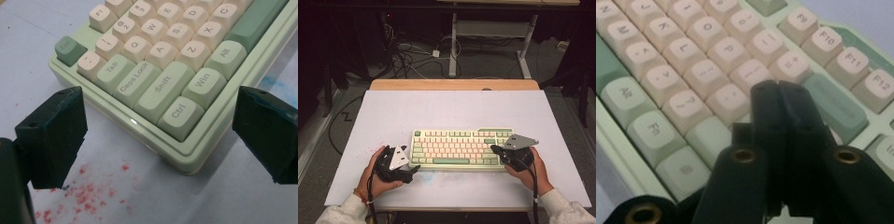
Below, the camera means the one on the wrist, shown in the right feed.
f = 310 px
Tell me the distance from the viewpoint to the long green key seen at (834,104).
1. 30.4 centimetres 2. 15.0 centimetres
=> 2.
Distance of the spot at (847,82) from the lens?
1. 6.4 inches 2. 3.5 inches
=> 1.
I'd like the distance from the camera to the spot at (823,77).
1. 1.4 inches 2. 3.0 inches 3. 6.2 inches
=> 3.
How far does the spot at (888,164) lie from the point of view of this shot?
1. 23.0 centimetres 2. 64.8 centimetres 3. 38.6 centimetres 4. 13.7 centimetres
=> 4.
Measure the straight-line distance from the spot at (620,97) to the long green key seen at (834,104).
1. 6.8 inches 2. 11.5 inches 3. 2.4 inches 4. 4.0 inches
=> 4.
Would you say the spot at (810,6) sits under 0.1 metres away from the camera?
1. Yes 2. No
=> 2.
